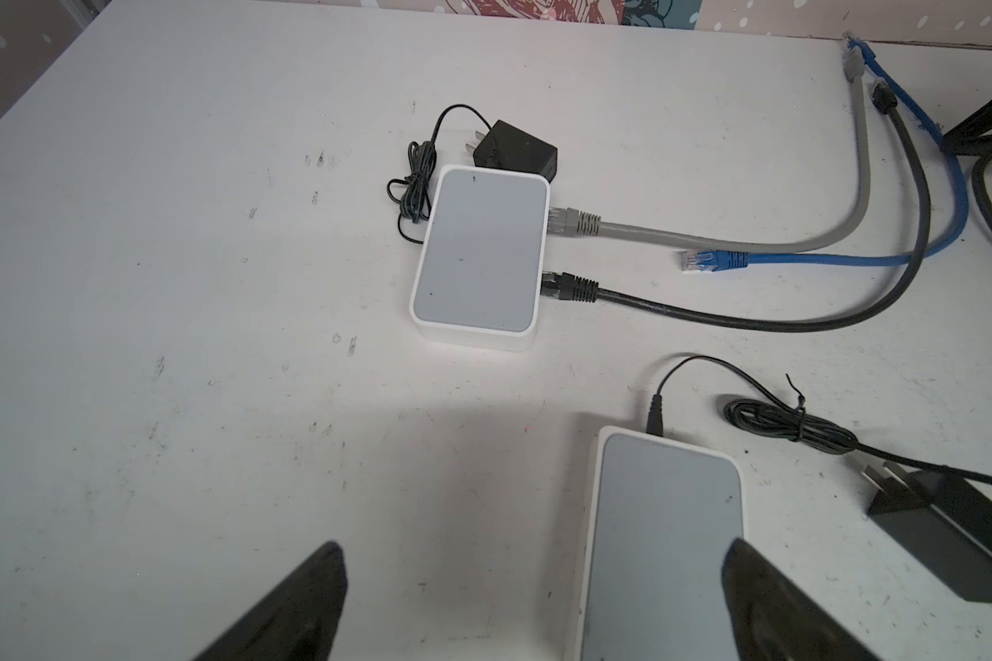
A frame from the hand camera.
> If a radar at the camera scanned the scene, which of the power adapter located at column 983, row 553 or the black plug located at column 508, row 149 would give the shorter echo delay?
the power adapter
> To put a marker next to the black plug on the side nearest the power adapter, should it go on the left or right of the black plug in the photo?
right
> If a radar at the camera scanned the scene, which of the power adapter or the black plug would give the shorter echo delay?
the power adapter
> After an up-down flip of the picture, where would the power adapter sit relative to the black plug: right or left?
right
